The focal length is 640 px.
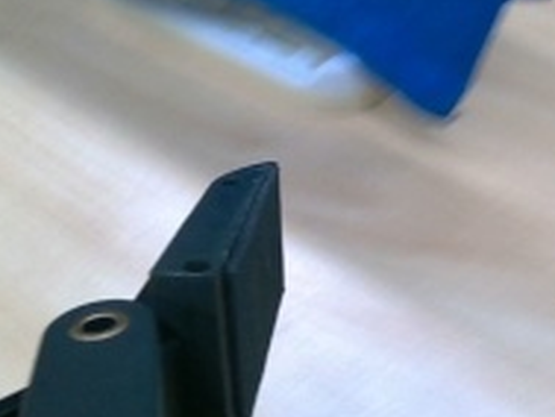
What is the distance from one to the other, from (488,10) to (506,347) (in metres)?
0.118

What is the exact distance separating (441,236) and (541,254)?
0.128 ft

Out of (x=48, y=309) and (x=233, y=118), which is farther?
(x=233, y=118)

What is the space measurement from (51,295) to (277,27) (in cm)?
14.4

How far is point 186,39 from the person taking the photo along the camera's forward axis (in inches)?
12.04

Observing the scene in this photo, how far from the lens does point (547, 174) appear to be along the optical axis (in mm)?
258

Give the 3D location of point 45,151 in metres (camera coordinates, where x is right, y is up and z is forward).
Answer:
(-0.087, 0.022, 0.260)

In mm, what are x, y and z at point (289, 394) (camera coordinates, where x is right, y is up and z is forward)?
(4, -57, 197)

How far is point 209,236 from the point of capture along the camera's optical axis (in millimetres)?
84

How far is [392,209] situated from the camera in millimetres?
244

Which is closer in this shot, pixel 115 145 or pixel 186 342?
pixel 186 342

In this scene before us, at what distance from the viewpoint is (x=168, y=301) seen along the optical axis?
7.5 centimetres

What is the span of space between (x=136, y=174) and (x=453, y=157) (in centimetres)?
12.8

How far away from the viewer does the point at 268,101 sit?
282mm

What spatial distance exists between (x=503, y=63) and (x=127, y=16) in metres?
0.185

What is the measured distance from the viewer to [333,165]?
258 millimetres

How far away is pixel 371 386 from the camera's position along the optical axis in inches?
7.82

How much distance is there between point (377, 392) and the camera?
0.197 metres

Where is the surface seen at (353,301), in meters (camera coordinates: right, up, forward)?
(0.027, -0.032, 0.218)

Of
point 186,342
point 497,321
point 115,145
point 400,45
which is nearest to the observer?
point 186,342

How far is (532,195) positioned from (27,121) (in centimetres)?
20.5

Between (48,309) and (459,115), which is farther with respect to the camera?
(459,115)

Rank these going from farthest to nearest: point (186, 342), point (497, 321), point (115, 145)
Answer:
point (115, 145), point (497, 321), point (186, 342)
